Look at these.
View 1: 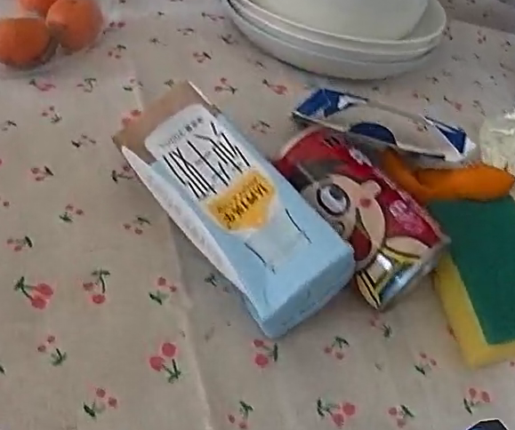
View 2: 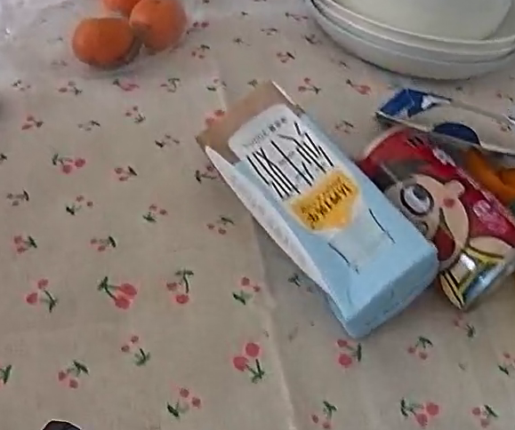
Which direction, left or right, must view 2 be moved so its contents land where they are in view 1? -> left
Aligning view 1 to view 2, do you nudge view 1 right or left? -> right
